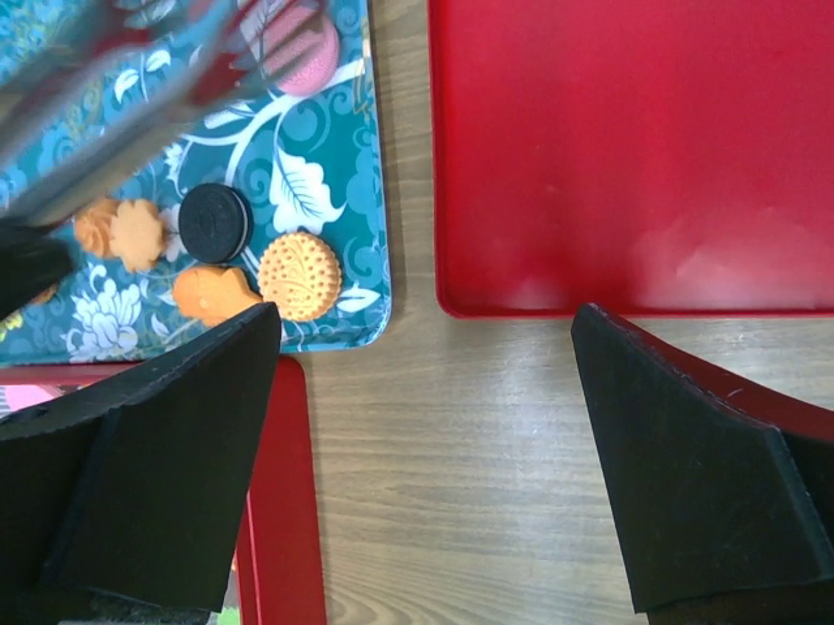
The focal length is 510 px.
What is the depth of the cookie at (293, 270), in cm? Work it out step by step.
Physical size ≈ 4.8 cm
Opposite edges: (270, 247), (330, 307)
Apparent size = √((330 − 270)² + (307 − 247)²) = 85 px
Depth = focal length × physical size / apparent size = 510 × 4.8 / 85 = 28.8 cm
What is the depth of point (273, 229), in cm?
28.6
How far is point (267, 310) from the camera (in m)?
0.150
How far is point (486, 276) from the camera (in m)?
0.249
